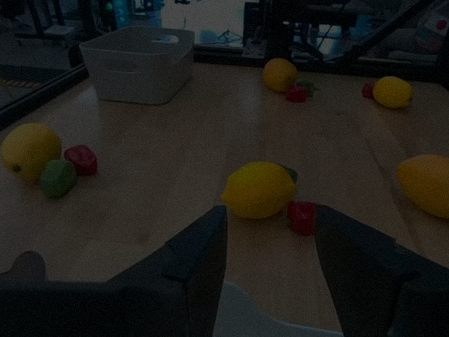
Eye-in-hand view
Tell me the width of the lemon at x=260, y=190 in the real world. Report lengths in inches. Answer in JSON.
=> {"result_in": 2.5}
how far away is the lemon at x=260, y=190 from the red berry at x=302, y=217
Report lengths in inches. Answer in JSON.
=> {"result_in": 1.7}
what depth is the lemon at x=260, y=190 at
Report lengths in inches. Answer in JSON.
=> {"result_in": 10.3}
